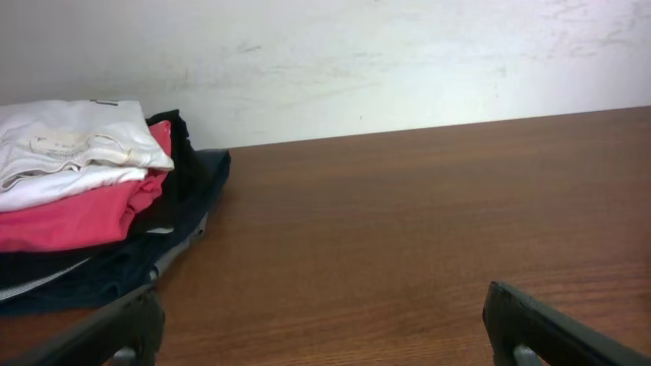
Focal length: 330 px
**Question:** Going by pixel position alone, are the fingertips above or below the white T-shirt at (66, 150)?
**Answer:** below

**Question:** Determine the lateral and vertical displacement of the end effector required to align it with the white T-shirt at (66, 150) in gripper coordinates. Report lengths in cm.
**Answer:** left: 28.7 / down: 5.4

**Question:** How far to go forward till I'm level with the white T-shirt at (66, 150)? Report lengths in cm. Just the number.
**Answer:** 26.7

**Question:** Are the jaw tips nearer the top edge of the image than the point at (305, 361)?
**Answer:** yes

